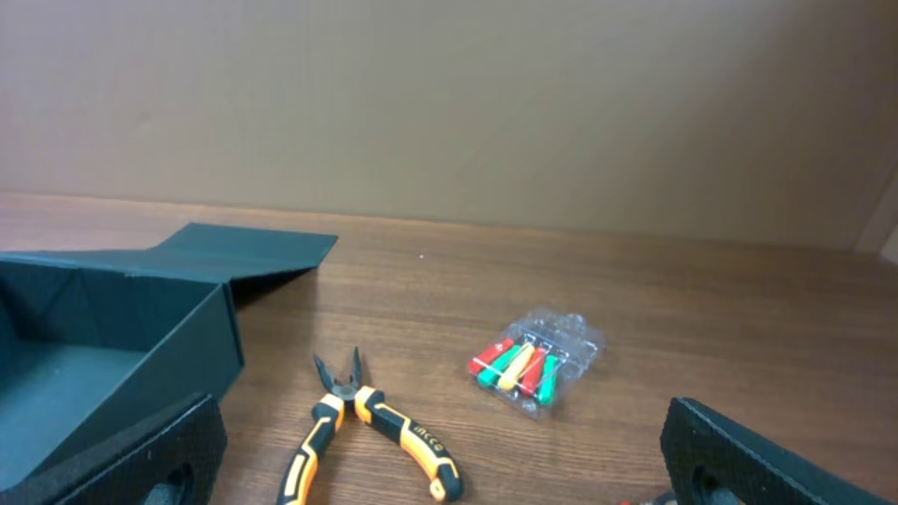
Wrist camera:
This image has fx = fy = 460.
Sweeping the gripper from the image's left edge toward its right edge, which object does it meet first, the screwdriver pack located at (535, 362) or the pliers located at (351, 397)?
the pliers
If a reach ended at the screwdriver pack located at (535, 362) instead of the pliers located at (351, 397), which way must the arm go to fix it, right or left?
left
